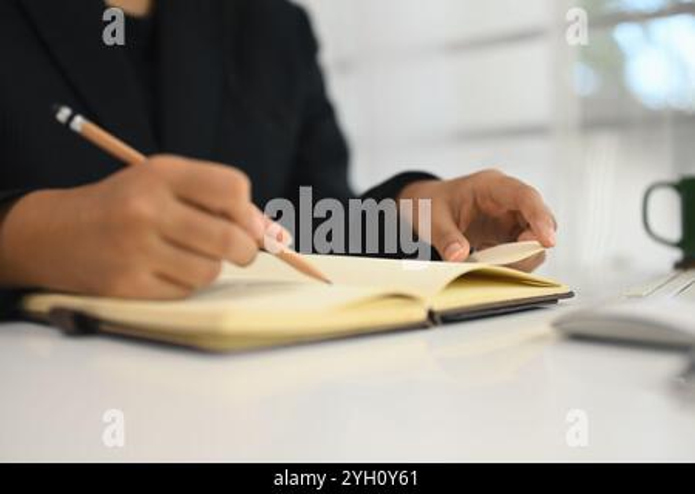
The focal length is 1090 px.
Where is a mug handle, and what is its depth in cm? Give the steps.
Location: (646, 213)
Edge pixels: (655, 184), (660, 243)
Size in the image = √((660 - 655)² + (243 - 184)²) = 59 px
Actual size ≈ 4.9 cm
Distance = focal length × actual size / size in the image = 1090 × 4.9 / 59 = 90.5 cm
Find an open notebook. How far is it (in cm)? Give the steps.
Location: (314, 303)
Edge pixels: (27, 312), (559, 284)
Size in the image = √((559 - 27)² + (312 - 284)²) = 533 px
Actual size ≈ 24.5 cm
Distance = focal length × actual size / size in the image = 1090 × 24.5 / 533 = 50.1 cm
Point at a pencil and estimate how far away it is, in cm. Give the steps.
Location: (139, 158)
Edge pixels: (53, 108), (328, 281)
Size in the image = √((328 - 53)² + (281 - 108)²) = 325 px
Actual size ≈ 15.6 cm
Distance = focal length × actual size / size in the image = 1090 × 15.6 / 325 = 52.3 cm
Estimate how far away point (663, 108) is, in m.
1.436
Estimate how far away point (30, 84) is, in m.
0.781
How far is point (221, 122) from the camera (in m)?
0.923
